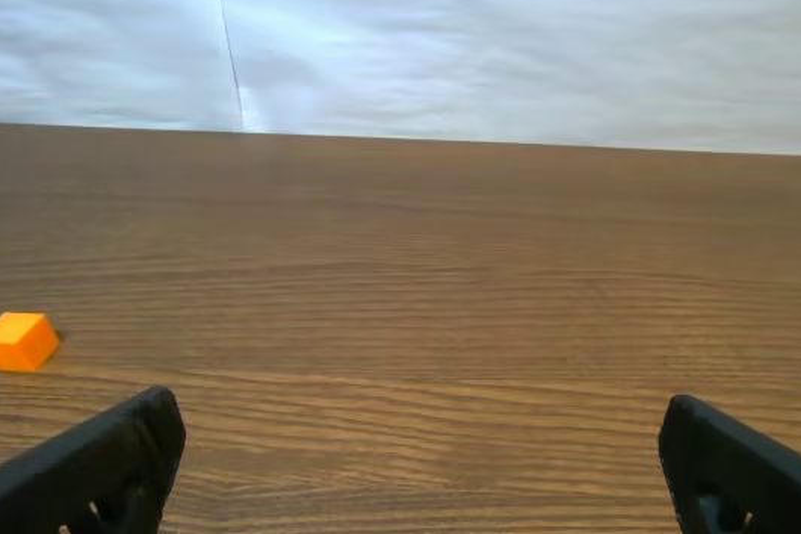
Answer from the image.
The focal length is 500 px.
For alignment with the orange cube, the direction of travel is left.
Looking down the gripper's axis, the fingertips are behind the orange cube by 0.165 metres.
